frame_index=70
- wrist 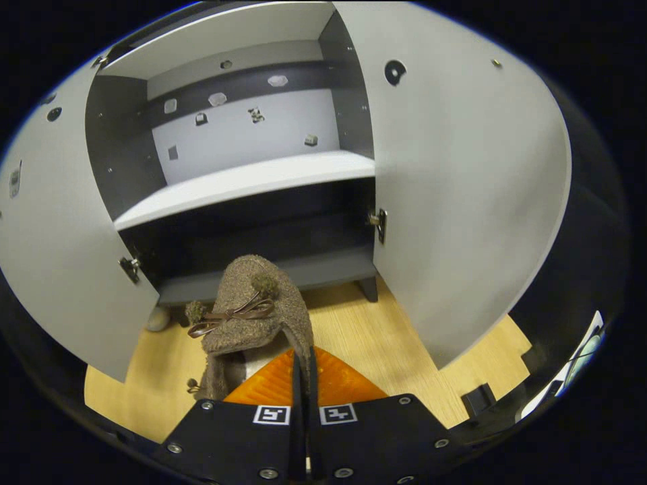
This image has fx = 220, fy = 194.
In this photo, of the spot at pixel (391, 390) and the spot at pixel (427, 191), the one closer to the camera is the spot at pixel (427, 191).
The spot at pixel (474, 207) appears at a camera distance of 0.15 m.
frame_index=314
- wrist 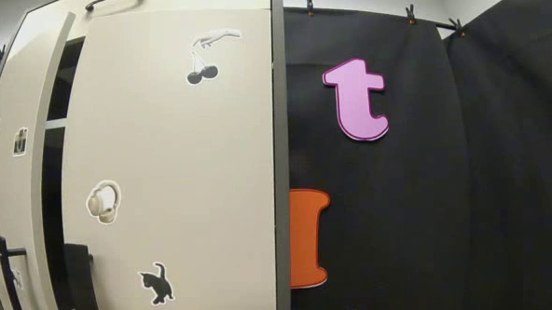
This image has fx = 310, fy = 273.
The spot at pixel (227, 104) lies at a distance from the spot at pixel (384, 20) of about 1.04 m.
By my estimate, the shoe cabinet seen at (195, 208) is 0.32 m from the camera.
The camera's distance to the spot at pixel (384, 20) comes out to 1.06 m.
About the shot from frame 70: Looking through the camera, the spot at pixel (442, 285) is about 0.21 m away.
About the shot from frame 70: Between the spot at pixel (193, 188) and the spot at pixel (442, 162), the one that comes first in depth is the spot at pixel (442, 162).
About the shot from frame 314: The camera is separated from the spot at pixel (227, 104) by 0.35 m.
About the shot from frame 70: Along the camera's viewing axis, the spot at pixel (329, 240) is 0.50 m out.
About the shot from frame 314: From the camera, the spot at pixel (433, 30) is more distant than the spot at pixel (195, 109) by 0.72 m.
